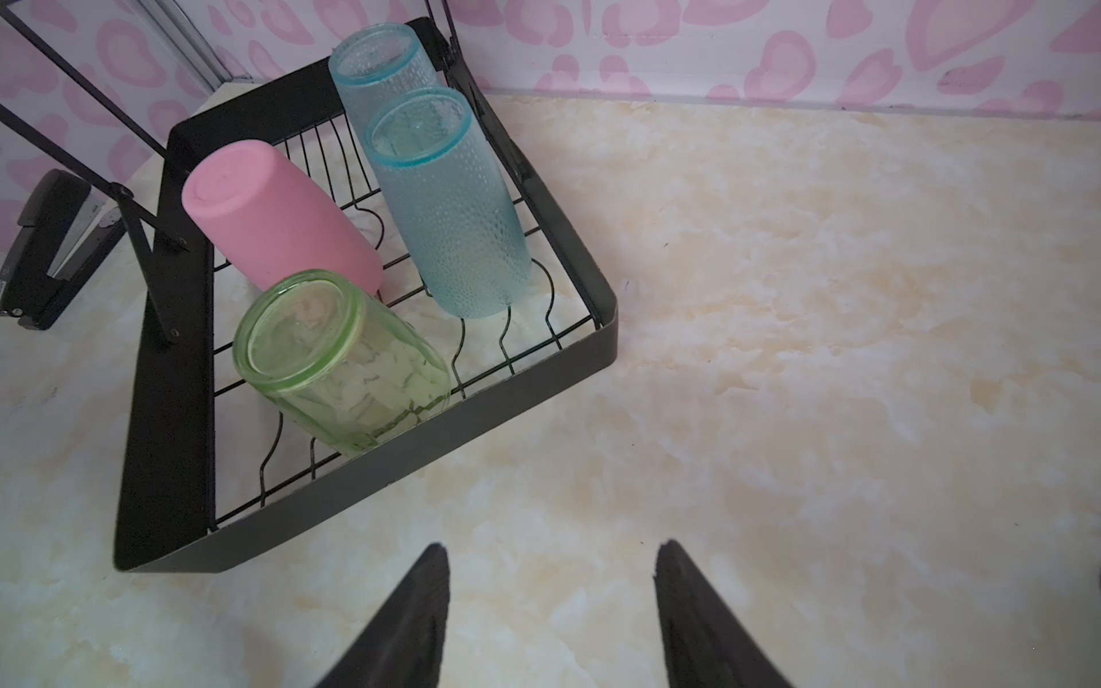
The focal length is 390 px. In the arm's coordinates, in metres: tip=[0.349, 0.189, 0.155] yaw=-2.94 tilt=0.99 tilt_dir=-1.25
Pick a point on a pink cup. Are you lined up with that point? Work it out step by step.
Pink cup: pixel (261, 211)
Spot straight below the gripper: (587, 571)
Gap right in the picture: about -0.169 m
Gap up in the picture: about 0.171 m
Picture right, in the arm's axes = (cos(yaw), sin(yaw)) = (cos(-2.94), sin(-2.94)) = (-0.980, -0.200)
Picture up, in the arm's axes = (-sin(yaw), cos(yaw)) = (0.200, -0.980)
Move = gap right * picture right + gap up * picture up = -0.169 * (-0.980, -0.200) + 0.171 * (0.200, -0.980) = (0.200, -0.134) m
Goal = tip + move = (0.349, 0.189) + (0.200, -0.134) = (0.549, 0.055) m
Length of the move = sqrt(0.200^2 + (-0.134)^2) = 0.241 m
Lined up (within 0.02 m)? 0.241 >= 0.02, so no
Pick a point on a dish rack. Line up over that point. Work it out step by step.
Dish rack: pixel (200, 519)
Spot straight below the gripper: (587, 571)
Gap right in the picture: about -0.236 m
Gap up in the picture: about 0.028 m
Picture right, in the arm's axes = (cos(yaw), sin(yaw)) = (cos(-2.94), sin(-2.94)) = (-0.980, -0.200)
Picture up, in the arm's axes = (-sin(yaw), cos(yaw)) = (0.200, -0.980)
Move = gap right * picture right + gap up * picture up = -0.236 * (-0.980, -0.200) + 0.028 * (0.200, -0.980) = (0.237, 0.020) m
Goal = tip + move = (0.349, 0.189) + (0.237, 0.020) = (0.586, 0.209) m
Length of the move = sqrt(0.237^2 + 0.020^2) = 0.238 m
Lined up already (within 0.02 m)? 0.238 >= 0.02, so no
